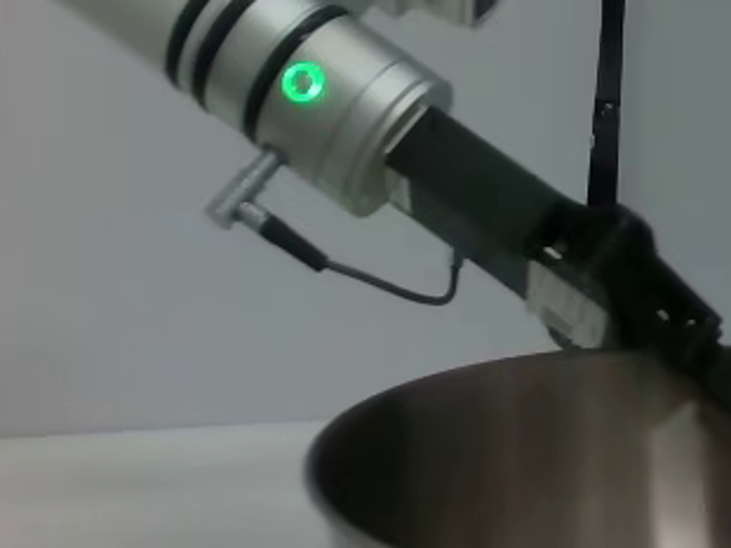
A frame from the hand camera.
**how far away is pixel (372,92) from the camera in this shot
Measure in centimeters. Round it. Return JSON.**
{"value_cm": 48}

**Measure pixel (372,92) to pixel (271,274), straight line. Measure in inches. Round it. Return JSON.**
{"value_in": 16}

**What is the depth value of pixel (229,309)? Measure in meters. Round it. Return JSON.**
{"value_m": 0.87}

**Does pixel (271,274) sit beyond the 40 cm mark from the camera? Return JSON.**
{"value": true}

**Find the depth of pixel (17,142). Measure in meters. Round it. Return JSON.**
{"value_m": 0.80}

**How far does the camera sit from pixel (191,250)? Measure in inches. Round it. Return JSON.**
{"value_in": 34}

